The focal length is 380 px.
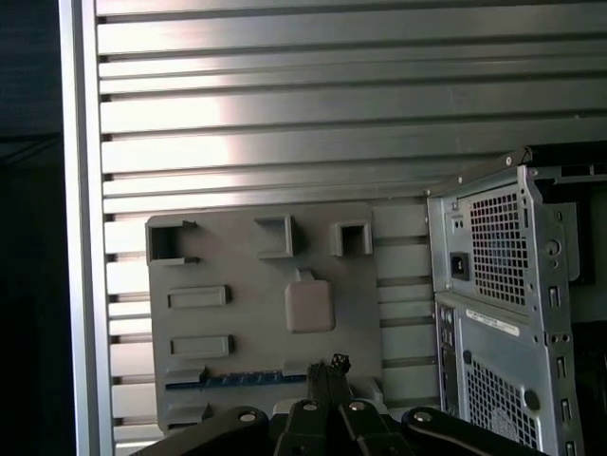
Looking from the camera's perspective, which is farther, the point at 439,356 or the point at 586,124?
the point at 586,124

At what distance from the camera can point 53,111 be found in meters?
1.168

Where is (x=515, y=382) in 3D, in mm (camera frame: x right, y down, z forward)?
(132, 92, 230)

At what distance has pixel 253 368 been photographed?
35.9 centimetres

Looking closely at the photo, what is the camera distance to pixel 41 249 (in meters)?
1.144

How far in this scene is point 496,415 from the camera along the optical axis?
0.257 m

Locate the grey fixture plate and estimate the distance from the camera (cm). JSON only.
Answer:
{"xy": [247, 257], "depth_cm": 36.1}

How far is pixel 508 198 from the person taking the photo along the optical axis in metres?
0.250

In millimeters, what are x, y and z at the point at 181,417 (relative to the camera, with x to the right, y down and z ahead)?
(-108, 166, 336)

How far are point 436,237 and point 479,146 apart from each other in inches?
4.10

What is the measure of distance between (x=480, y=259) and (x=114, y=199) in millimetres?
340

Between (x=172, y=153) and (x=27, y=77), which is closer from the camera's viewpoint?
(x=172, y=153)

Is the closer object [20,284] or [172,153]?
[172,153]

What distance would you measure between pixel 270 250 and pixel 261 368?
0.370 feet

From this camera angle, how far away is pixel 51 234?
1.145 meters

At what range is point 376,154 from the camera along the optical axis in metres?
0.373

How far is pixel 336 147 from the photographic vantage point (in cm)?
37.2

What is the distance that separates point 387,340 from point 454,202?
0.146 m
